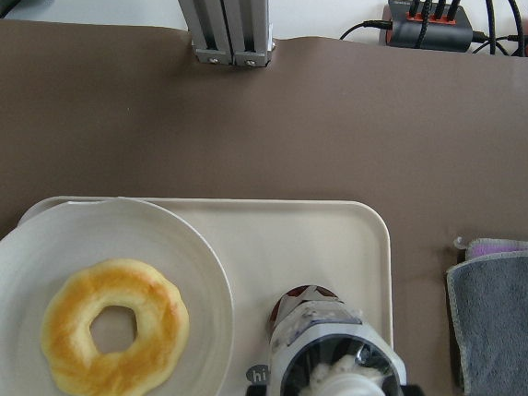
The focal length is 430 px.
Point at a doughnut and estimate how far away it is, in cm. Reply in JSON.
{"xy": [123, 282], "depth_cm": 31.6}
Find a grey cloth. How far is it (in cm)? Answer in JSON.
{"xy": [519, 303], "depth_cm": 35.8}
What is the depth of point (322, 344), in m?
0.180
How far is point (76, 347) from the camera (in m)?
0.307
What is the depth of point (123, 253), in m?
0.347
